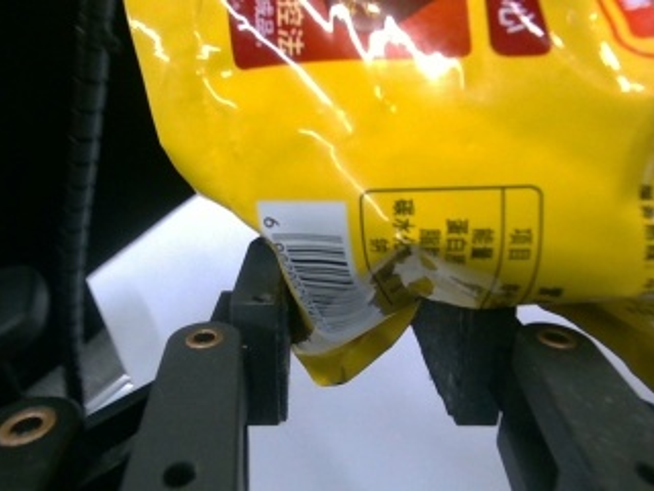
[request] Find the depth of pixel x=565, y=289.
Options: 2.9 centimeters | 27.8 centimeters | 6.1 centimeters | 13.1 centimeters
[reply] 6.1 centimeters
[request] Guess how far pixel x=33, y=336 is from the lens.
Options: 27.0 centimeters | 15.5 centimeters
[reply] 27.0 centimeters
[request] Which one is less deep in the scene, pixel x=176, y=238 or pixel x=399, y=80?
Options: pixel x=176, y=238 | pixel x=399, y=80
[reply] pixel x=399, y=80
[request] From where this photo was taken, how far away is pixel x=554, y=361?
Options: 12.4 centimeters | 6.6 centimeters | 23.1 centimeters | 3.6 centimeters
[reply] 6.6 centimeters
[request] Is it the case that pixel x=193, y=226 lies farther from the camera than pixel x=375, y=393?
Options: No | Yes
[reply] Yes
